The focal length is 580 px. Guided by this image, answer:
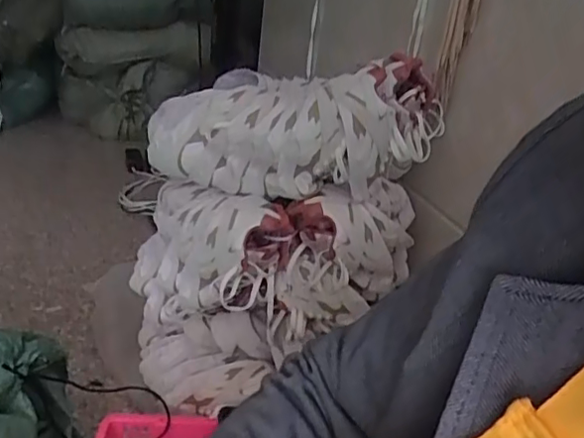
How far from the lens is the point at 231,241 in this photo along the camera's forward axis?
747 mm

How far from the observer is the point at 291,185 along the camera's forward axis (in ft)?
2.442

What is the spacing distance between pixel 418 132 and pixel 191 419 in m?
0.519

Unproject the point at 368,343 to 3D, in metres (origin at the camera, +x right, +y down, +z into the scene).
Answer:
(0.046, 0.076, 0.353)

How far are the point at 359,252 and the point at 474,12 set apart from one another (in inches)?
13.45

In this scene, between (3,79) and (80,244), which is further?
(80,244)

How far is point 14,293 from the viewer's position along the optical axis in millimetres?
1059

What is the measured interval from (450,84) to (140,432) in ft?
2.112

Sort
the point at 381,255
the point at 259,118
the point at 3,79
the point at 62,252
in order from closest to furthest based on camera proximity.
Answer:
the point at 259,118
the point at 381,255
the point at 3,79
the point at 62,252

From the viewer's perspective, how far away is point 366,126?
68.8 centimetres

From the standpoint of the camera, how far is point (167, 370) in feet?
2.992

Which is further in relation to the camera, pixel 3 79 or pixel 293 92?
pixel 3 79

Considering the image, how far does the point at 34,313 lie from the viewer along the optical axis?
3.455 ft

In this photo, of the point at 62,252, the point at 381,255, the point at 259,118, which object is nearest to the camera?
the point at 259,118

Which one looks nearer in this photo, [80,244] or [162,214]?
[162,214]

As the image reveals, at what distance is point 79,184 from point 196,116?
0.582 metres

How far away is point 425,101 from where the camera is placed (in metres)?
0.773

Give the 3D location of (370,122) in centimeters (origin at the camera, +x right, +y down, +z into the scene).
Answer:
(9.3, -11.5, 68.8)

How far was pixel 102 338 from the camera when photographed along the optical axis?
97.6 centimetres

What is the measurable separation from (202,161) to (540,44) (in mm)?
469

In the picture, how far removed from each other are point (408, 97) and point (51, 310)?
0.737m

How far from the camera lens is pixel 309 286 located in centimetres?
81.2

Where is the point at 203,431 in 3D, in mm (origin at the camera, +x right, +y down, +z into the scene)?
(-128, 308, 839)
